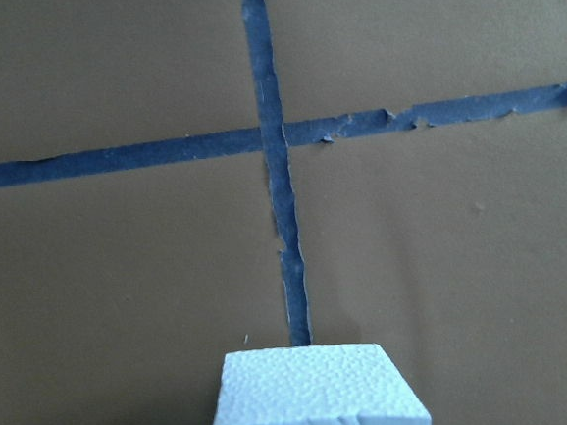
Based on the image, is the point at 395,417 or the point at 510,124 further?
the point at 510,124

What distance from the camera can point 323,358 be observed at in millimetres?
162

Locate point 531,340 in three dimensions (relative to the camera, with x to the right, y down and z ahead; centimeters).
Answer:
(10.5, 5.4, 19.2)

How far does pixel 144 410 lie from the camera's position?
0.188m

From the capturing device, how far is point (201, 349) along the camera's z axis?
18.8 centimetres

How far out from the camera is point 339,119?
7.35 inches

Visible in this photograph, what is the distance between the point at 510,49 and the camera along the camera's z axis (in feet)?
0.616

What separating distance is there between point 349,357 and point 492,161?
0.330 feet

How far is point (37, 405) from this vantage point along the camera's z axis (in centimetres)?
18.7

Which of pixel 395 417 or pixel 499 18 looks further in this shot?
pixel 499 18

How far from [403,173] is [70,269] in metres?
0.143

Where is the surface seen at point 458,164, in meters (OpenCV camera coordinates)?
(0.072, -0.020, 0.189)

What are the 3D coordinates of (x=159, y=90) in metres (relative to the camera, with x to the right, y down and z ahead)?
(-0.050, -0.049, 0.184)

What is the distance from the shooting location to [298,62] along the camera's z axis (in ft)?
0.608

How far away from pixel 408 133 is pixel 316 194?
4.5cm

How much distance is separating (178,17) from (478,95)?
12.7 cm

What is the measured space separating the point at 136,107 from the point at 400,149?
10.9cm

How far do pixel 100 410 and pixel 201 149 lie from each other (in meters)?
0.117

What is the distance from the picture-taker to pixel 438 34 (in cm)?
18.7

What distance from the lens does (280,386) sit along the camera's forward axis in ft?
0.480

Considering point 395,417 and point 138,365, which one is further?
point 138,365
